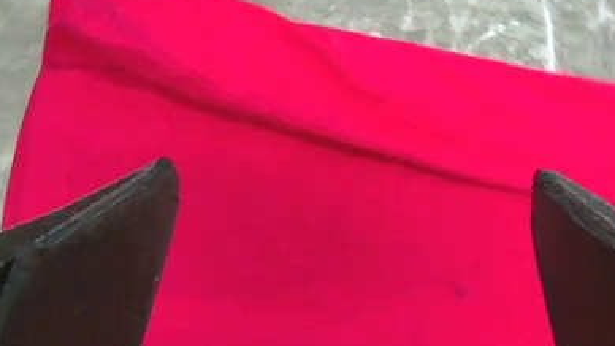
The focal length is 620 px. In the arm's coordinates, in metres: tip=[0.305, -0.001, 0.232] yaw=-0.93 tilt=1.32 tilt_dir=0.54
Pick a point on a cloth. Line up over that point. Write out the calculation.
Cloth: pixel (349, 332)
Going straight down, the gripper lands at: (217, 292)
Error right in the picture ≈ 0.077 m
Error up in the picture ≈ -0.017 m
Picture right, in the arm's axes = (cos(yaw), sin(yaw)) = (cos(-0.93), sin(-0.93)) = (0.598, -0.802)
Picture up, in the arm's axes = (-sin(yaw), cos(yaw)) = (0.802, 0.598)
Move = error right × picture right + error up × picture up = 0.077 × (0.598, -0.802) + (-0.017) × (0.802, 0.598) = (0.032, -0.072) m
Target = tip + move = (0.305, -0.001) + (0.032, -0.072) = (0.337, -0.073) m
Distance to move = √(0.032² + (-0.072)²) = 0.079 m
Lined up already (within 0.02 m)? 0.079 ≥ 0.02, so no
